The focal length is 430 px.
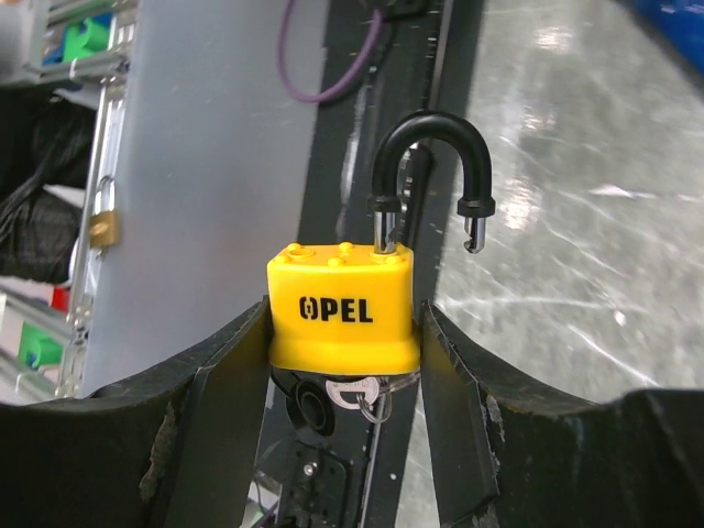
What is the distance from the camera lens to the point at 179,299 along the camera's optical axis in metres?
0.540

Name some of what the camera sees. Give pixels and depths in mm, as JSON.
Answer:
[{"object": "yellow padlock", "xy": [338, 298], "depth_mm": 125}]

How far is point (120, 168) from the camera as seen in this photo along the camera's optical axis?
25.22 inches

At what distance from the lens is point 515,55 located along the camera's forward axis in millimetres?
341

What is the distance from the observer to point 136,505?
0.065m

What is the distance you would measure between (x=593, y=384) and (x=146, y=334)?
524 mm

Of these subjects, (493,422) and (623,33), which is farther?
(623,33)

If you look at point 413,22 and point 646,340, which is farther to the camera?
point 413,22

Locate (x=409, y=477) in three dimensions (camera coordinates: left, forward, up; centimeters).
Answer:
(-4.2, 36.2, -18.2)

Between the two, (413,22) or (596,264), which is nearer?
(596,264)

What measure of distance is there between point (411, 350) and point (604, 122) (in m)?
0.268

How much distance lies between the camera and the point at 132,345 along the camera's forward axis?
0.590 m

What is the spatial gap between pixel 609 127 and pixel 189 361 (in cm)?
32.0

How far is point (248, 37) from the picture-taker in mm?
507

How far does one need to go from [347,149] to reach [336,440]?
0.276 meters

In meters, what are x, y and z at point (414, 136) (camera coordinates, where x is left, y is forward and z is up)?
(-0.015, 0.120, 0.035)

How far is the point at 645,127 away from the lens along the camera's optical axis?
29.0cm

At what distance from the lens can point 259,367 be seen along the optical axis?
0.416 ft
